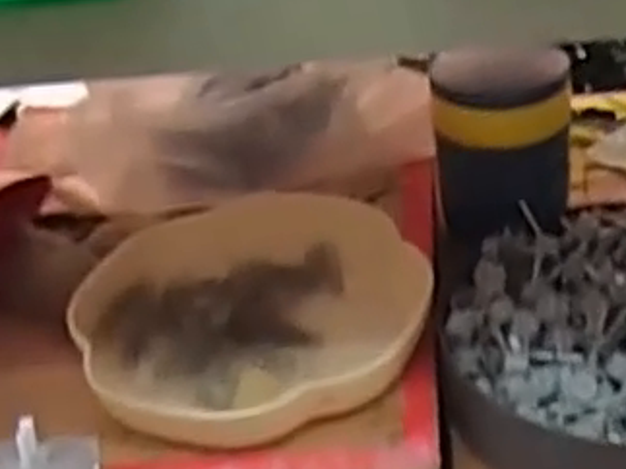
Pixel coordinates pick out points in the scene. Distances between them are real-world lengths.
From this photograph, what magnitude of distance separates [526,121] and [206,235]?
22.0 cm

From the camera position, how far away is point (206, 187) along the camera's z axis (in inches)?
30.59

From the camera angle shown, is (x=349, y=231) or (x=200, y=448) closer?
(x=200, y=448)

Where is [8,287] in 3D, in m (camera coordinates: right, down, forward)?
(-0.187, 0.033, 0.719)

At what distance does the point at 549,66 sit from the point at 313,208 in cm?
17.6

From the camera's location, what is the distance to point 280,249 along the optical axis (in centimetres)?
71.7

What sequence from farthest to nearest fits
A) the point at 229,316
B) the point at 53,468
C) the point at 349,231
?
the point at 349,231 > the point at 229,316 > the point at 53,468

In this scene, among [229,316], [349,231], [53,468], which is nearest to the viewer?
[53,468]

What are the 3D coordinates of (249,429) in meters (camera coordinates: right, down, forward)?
(-0.032, 0.099, 0.585)

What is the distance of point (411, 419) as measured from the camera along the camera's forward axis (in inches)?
23.50

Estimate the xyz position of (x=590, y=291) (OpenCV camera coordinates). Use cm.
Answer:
(15.6, 3.2, 63.0)

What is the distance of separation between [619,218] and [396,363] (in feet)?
0.586

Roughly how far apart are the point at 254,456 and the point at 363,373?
0.070 m

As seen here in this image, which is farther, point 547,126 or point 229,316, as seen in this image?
point 547,126

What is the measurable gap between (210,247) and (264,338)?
0.272 feet

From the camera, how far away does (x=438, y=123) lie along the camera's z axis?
2.417 ft

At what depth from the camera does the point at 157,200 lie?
2.759ft

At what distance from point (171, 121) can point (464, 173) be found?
196mm

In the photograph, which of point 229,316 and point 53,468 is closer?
point 53,468

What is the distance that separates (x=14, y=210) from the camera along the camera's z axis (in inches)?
29.79

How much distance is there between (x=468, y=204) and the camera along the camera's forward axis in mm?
762

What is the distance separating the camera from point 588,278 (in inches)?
25.59

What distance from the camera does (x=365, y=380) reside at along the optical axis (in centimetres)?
59.3
